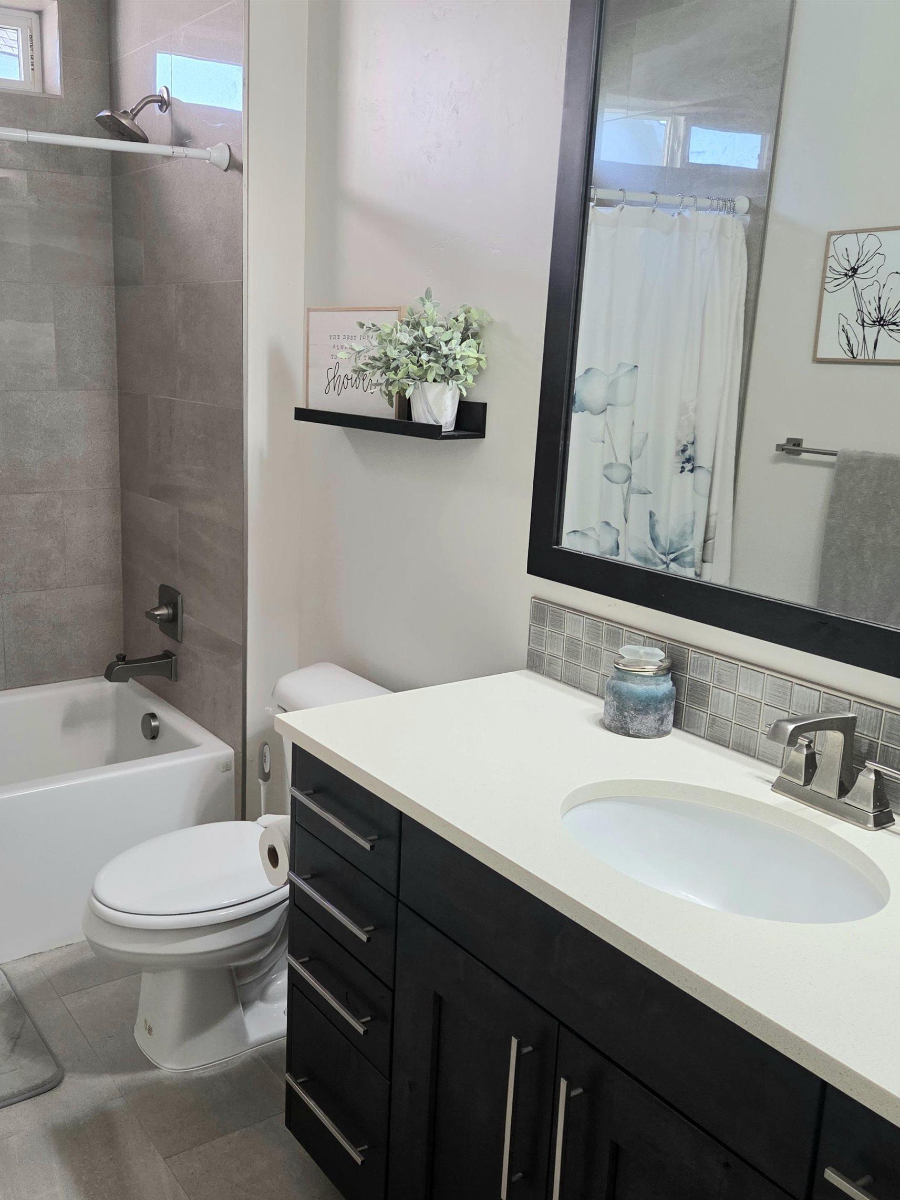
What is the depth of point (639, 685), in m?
1.687
